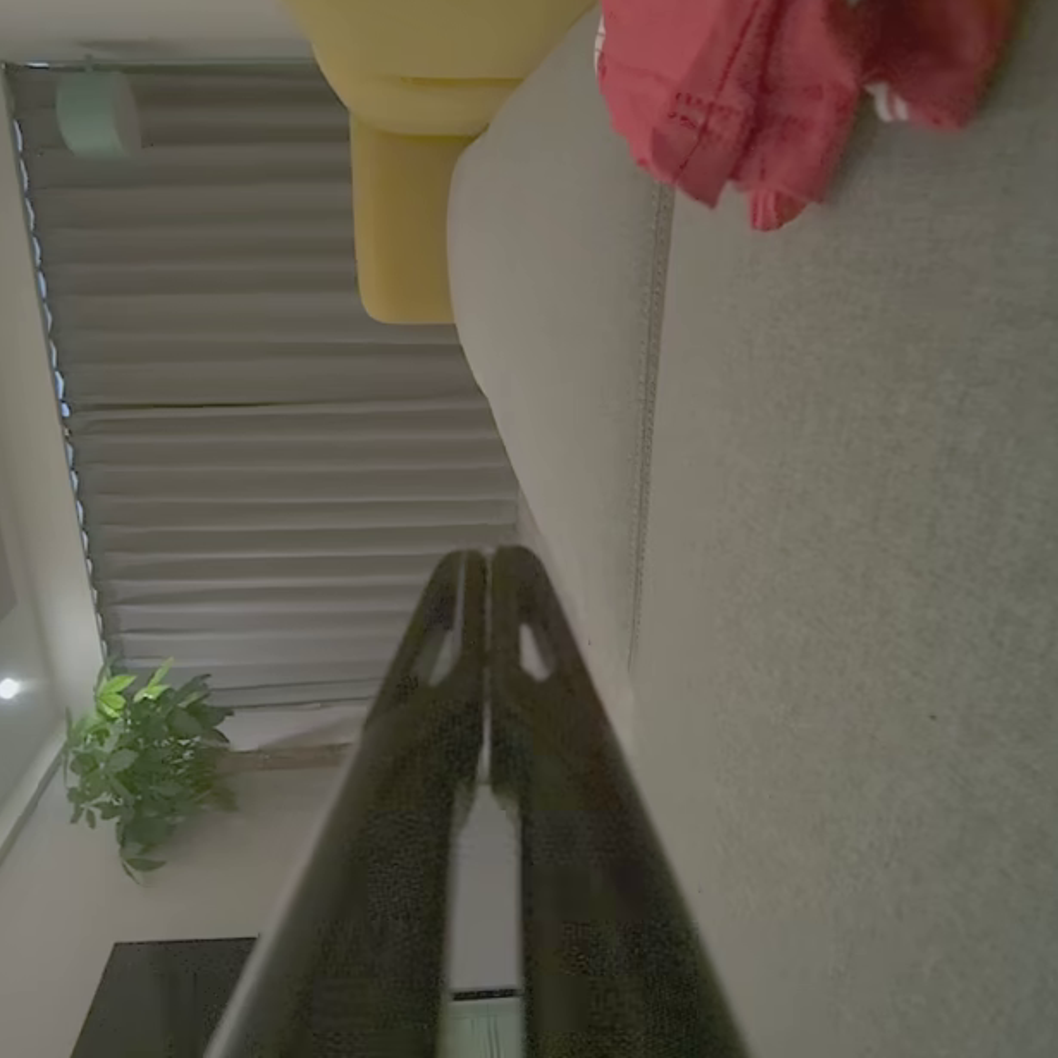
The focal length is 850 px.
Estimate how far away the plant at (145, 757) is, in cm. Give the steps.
Physical span ~ 69.8 cm
Edge pixels: (72, 819), (210, 704)
Apparent span = sqrt((210 - 72)**2 + (819 - 704)**2) = 180 px
Distance = focal length * physical span / apparent span = 850 * 69.8 / 180 = 329.6 cm
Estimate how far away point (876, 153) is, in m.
0.197
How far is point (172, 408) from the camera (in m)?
3.770
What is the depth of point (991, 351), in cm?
16.2
